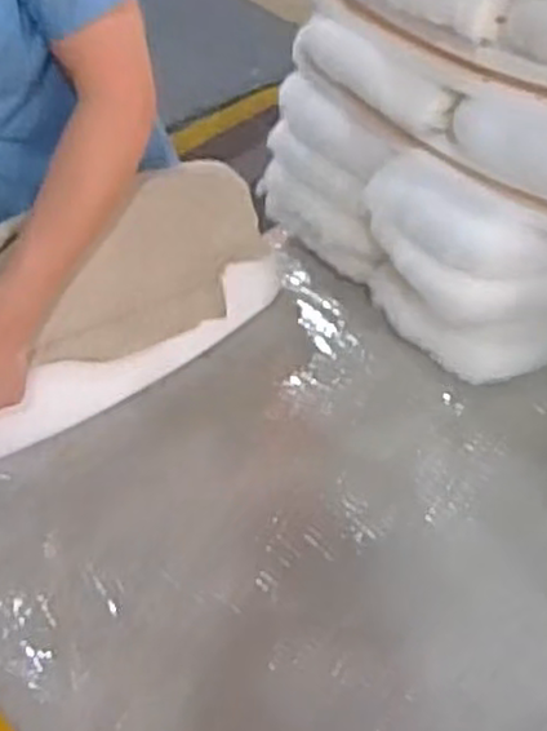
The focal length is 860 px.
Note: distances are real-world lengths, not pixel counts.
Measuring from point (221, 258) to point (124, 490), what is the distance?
30.5cm

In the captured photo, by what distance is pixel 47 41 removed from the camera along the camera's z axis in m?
0.919

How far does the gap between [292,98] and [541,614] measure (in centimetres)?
68.6

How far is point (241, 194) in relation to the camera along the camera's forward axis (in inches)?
42.20

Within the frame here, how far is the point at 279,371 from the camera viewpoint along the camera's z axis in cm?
112.1

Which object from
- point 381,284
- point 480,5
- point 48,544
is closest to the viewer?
point 480,5

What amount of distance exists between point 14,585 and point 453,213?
60.4cm

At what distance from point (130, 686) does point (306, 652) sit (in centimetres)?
17.0

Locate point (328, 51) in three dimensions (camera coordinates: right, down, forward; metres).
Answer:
(0.067, -0.345, 1.025)

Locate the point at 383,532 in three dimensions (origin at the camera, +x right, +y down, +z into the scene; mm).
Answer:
(117, 179, 900)

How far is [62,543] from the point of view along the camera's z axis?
0.948 meters

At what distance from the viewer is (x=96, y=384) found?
1063 mm

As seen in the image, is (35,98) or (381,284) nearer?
(35,98)

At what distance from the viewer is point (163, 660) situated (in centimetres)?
82.7

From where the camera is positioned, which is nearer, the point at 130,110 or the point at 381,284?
the point at 130,110

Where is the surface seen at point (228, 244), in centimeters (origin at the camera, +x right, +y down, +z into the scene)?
(-4.9, -14.0, 109.3)

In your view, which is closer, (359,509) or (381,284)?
(359,509)

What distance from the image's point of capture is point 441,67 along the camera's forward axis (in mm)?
911

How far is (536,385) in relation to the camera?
1.004 metres

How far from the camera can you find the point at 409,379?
1.065m

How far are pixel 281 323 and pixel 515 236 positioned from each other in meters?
0.384

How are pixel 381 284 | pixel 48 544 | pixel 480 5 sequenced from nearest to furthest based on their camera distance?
pixel 480 5, pixel 48 544, pixel 381 284

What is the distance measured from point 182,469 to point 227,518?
0.098 metres
